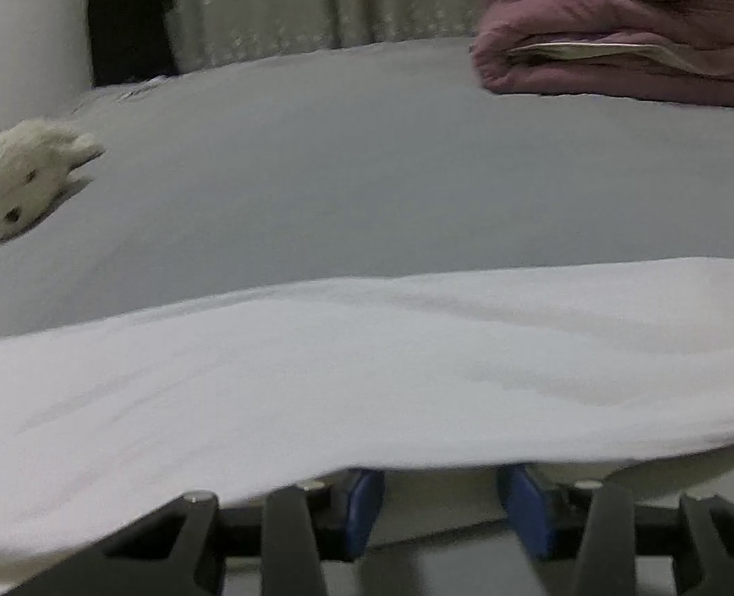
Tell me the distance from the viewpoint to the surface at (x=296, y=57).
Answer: 122.1 cm
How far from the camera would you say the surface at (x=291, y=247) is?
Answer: 31.7 cm
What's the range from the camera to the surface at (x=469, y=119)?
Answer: 50.2 cm
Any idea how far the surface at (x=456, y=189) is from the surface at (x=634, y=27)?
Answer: 42.0 cm
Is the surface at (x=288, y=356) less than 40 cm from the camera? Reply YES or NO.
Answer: YES
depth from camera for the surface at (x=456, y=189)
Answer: 35.2 cm
